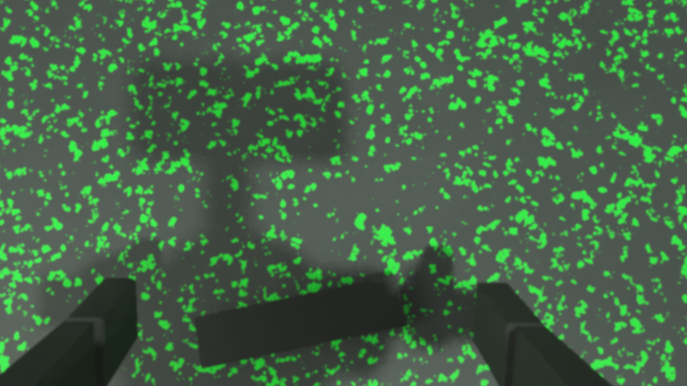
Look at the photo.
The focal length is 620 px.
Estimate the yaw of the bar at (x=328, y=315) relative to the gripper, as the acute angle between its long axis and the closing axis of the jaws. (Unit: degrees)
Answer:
12
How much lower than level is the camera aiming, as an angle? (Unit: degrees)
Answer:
79
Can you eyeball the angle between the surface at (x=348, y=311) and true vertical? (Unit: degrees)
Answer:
90
